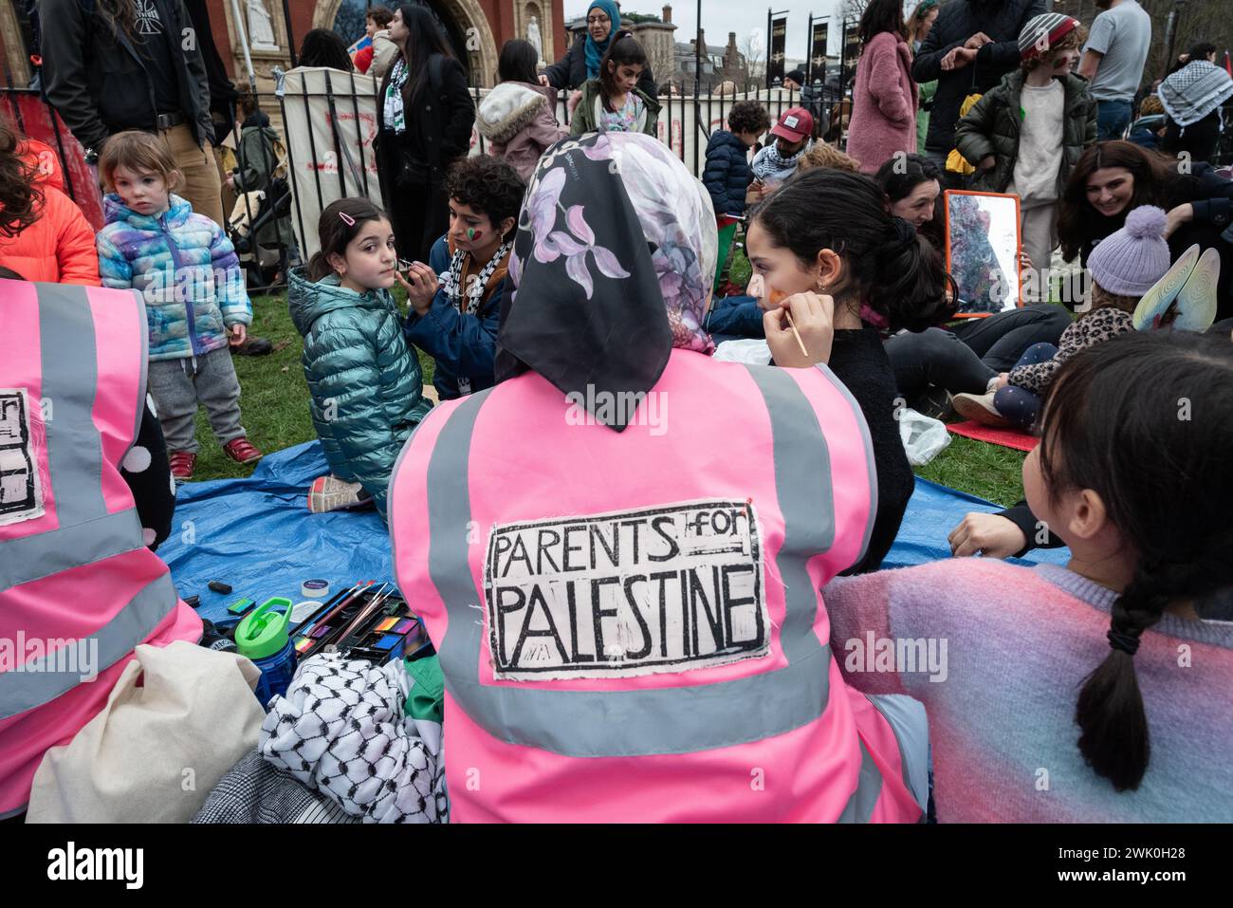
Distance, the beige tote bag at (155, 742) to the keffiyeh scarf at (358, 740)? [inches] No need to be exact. 9 inches
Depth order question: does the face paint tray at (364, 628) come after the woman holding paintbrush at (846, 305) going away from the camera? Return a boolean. true
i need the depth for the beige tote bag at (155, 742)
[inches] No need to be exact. 42 inches
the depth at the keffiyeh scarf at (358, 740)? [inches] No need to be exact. 42 inches
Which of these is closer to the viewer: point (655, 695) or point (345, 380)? point (655, 695)
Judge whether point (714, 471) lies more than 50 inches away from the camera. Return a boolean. false
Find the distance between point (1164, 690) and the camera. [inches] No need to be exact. 33 inches
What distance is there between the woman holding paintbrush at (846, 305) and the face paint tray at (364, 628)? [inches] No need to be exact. 36 inches
